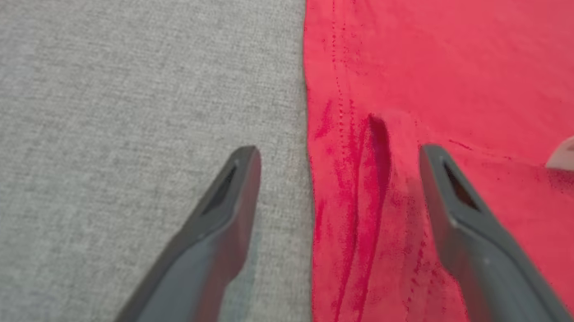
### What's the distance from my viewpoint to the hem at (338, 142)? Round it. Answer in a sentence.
From where the picture was taken, the hem at (338, 142) is about 0.13 meters away.

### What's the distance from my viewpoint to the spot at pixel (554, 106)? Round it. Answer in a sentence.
From where the picture was taken, the spot at pixel (554, 106) is about 0.15 meters away.

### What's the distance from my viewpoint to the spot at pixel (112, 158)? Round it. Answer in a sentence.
From where the picture was taken, the spot at pixel (112, 158) is about 0.13 meters away.

